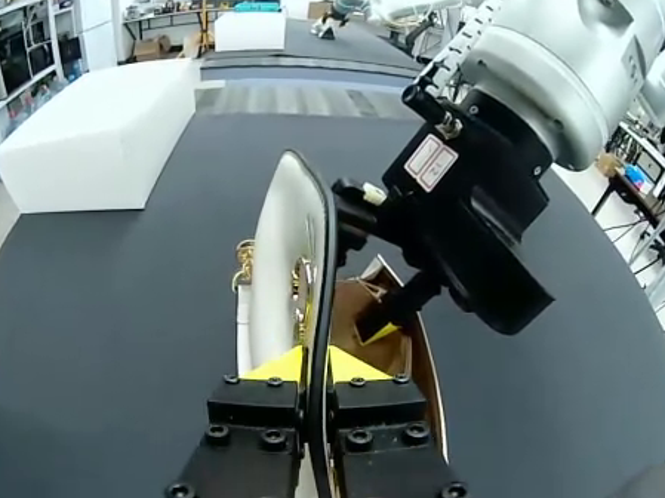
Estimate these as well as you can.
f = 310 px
How far off is point (256, 209) from whoever took this picture?
Options: 47 centimeters | 80 centimeters | 27 centimeters
=> 47 centimeters
What distance is point (188, 131) from the camera at?
Options: 61 centimeters | 15 centimeters | 126 centimeters | 30 centimeters
=> 61 centimeters
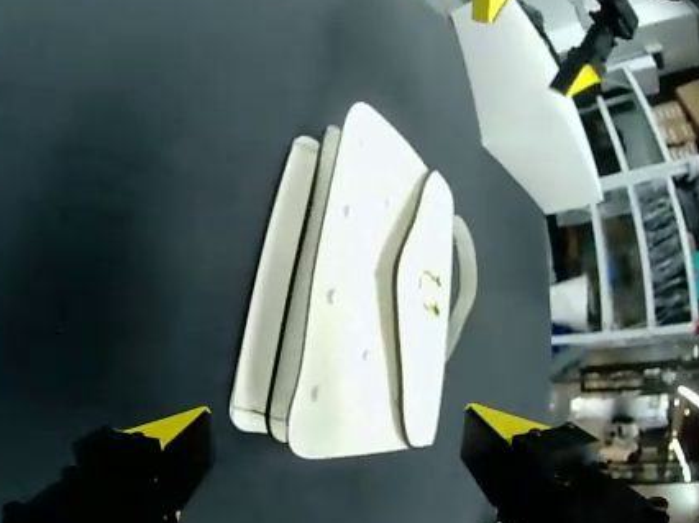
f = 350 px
How far off is point (302, 77) from whoever took this picture?
Options: 45 centimeters | 26 centimeters | 76 centimeters
=> 26 centimeters
What distance is point (291, 169) from the camera at?
Options: 49 centimeters | 23 centimeters | 104 centimeters
=> 23 centimeters
